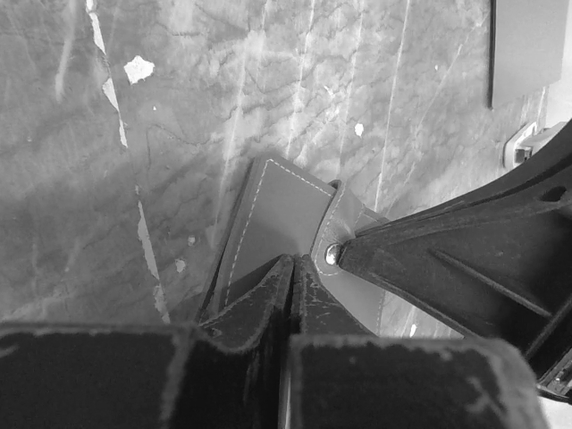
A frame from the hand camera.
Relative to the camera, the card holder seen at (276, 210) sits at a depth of 14 cm.
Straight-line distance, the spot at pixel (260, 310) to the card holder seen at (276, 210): 6 cm.
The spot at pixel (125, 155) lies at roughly 11 cm from the camera.
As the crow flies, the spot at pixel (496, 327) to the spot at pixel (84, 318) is 14 cm.
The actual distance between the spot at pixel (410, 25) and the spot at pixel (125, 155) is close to 18 cm.
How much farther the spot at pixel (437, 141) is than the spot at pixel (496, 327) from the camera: 12 cm.
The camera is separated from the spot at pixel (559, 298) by 13 cm.
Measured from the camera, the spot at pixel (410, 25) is 21 cm away.
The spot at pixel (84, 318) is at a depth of 11 cm.
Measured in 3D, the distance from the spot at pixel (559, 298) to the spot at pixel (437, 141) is 15 cm.
